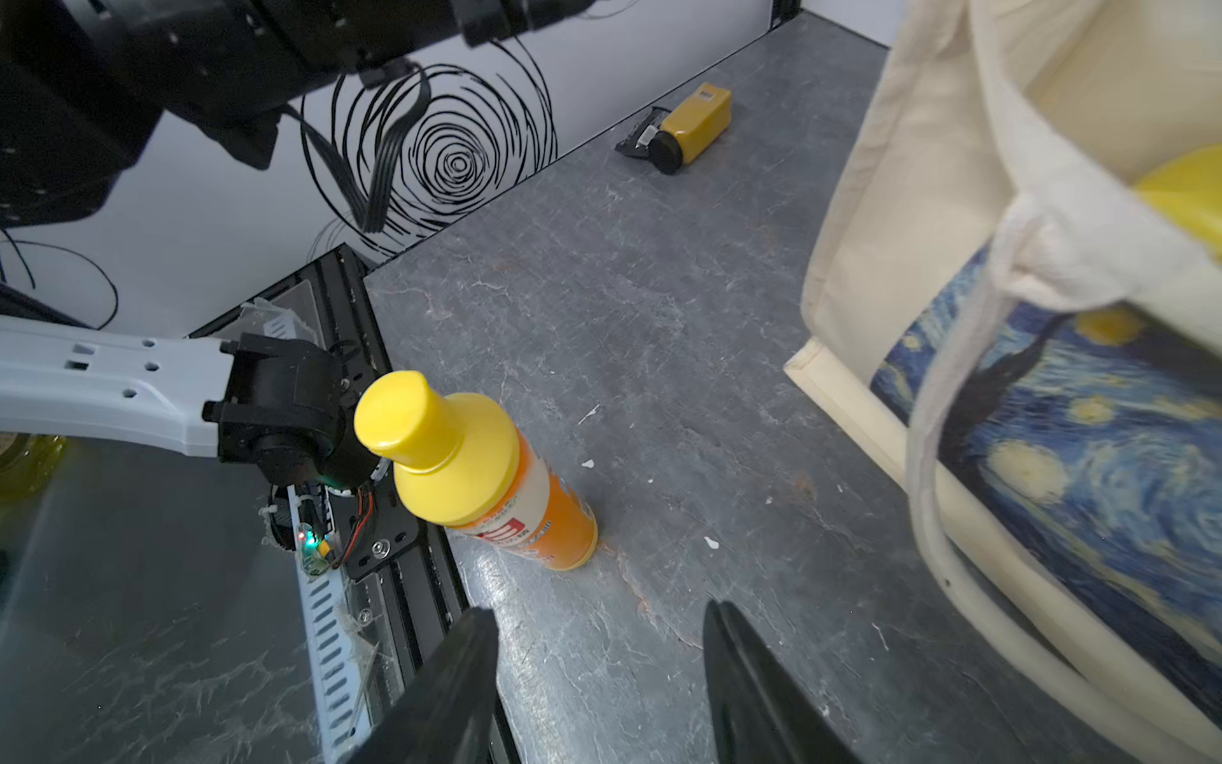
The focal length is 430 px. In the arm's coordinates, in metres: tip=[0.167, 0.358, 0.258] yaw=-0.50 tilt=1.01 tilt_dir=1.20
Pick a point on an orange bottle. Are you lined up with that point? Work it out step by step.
Orange bottle: at (473, 479)
Going straight down, the gripper lands at: (668, 643)
Gap right in the image ≈ -0.061 m
Gap up in the image ≈ 0.049 m
Image right, in the arm's axes = (cos(yaw), sin(yaw)) = (cos(-0.50), sin(-0.50)) = (0.878, -0.479)
Image up, in the arm's axes = (-sin(yaw), cos(yaw)) = (0.479, 0.878)
Move = gap right × image right + gap up × image up = -0.061 × (0.878, -0.479) + 0.049 × (0.479, 0.878) = (-0.030, 0.072) m
Target = tip + move = (0.167, 0.358) + (-0.030, 0.072) = (0.137, 0.430) m
Distance to move = √((-0.030)² + 0.072²) = 0.078 m
Lined up (within 0.02 m)? 0.078 ≥ 0.02, so no
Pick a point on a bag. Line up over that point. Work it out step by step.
Bag: at (1058, 67)
Going straight down, the gripper lands at: (668, 643)
Gap right in the image ≈ 0.189 m
Gap up in the image ≈ 0.194 m
Image right, in the arm's axes = (cos(yaw), sin(yaw)) = (cos(-0.50), sin(-0.50)) = (0.878, -0.479)
Image up, in the arm's axes = (-sin(yaw), cos(yaw)) = (0.479, 0.878)
Move = gap right × image right + gap up × image up = 0.189 × (0.878, -0.479) + 0.194 × (0.479, 0.878) = (0.259, 0.080) m
Target = tip + move = (0.167, 0.358) + (0.259, 0.080) = (0.426, 0.438) m
Distance to move = √(0.259² + 0.080²) = 0.271 m
Lined up before the move (within 0.02 m)? 0.271 ≥ 0.02, so no
